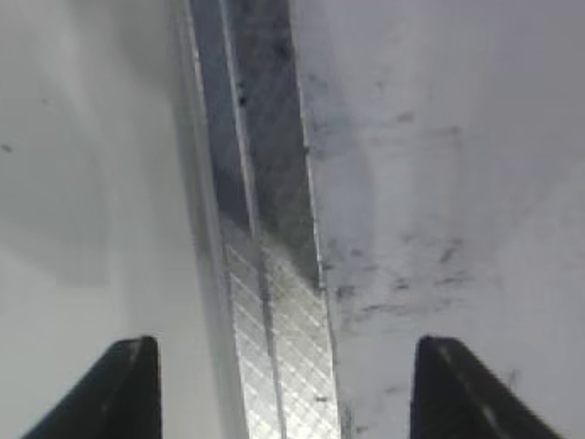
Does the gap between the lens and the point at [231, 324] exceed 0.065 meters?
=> Yep
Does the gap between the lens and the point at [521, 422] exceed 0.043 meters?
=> Yep
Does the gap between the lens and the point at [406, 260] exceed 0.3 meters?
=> Nope
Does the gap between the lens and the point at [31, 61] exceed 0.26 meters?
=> Nope
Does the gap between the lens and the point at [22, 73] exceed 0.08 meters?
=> Yep
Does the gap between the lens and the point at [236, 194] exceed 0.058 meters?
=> Yep
